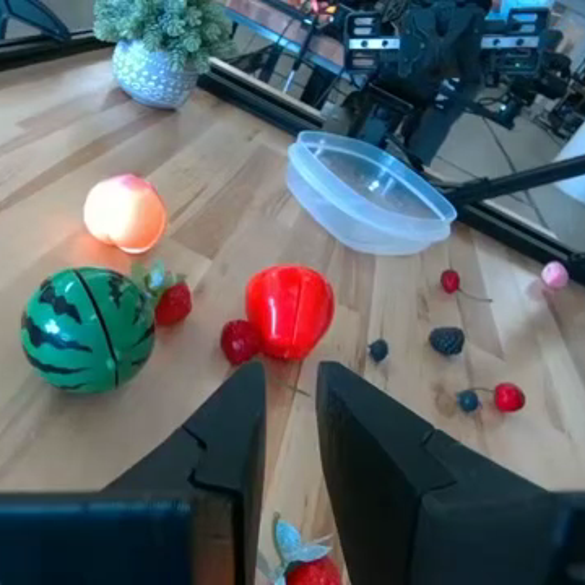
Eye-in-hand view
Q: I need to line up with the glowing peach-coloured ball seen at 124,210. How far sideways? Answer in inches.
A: Estimate: 3.7 in to the left.
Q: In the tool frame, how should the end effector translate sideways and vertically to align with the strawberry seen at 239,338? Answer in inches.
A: Move 0.7 in to the left and 3.0 in down.
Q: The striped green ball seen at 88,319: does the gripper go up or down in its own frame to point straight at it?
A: Go down.
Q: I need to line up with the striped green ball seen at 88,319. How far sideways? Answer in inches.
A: Estimate: 3.2 in to the left.
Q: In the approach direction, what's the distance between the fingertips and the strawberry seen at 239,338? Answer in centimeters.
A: Roughly 19.1 cm.
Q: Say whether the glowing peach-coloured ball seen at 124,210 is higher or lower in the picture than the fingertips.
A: In the picture, the glowing peach-coloured ball seen at 124,210 appears higher than the fingertips.
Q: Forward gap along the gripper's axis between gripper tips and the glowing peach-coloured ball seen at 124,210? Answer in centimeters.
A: 24.0 cm or so.
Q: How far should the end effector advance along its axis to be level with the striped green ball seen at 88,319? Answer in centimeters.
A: Roughly 11.3 cm ahead of the tips.
